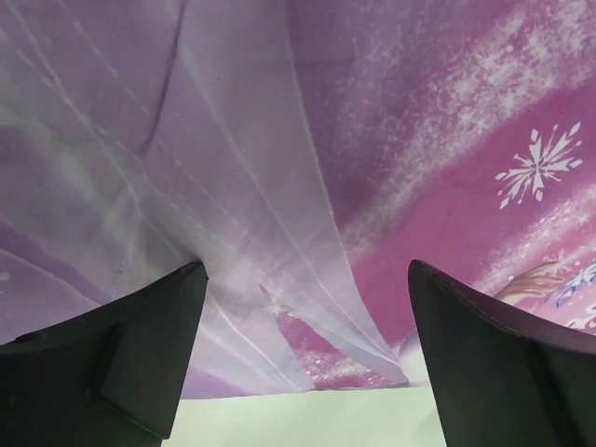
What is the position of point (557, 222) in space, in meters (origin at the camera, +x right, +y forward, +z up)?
(0.134, 0.190, 0.001)

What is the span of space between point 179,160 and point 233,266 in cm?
5.1

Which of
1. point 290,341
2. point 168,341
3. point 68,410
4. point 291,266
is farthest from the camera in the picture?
point 290,341

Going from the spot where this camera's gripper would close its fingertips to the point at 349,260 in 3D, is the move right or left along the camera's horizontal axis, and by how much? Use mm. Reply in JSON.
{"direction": "right", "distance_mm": 20}

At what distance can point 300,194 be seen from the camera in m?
0.136

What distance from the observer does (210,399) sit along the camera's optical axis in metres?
0.199

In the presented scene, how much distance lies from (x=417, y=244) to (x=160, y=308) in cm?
11.6

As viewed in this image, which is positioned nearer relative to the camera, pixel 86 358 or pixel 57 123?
pixel 86 358

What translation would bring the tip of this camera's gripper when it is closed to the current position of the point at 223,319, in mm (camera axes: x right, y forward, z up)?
(-37, 15, -24)

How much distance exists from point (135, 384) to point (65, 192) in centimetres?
6.2

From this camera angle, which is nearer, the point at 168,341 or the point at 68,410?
the point at 68,410

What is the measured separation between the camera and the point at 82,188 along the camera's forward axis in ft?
0.365

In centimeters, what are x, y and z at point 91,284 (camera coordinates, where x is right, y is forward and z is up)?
(-7.8, 13.3, -2.2)

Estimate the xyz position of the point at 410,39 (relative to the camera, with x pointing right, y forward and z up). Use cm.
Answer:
(3.4, 11.4, 5.8)

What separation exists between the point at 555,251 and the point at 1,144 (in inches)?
10.03

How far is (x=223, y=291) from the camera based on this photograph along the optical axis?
15.4 centimetres

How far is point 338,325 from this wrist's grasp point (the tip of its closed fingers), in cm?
5.8

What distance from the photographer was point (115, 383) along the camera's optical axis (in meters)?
0.082

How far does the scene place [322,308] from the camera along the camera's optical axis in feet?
0.593

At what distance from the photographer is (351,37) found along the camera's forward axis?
10.8 centimetres

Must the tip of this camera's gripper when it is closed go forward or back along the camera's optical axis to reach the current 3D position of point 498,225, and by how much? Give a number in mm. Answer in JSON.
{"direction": "forward", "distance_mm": 29}

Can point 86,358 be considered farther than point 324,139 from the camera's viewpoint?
No

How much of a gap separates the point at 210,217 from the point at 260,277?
3.9cm

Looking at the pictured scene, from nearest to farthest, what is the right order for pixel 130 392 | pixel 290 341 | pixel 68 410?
1. pixel 68 410
2. pixel 130 392
3. pixel 290 341

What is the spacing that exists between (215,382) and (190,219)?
0.105m

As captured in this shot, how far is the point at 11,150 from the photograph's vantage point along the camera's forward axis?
10.0cm

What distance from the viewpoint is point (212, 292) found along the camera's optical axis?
6.01 inches
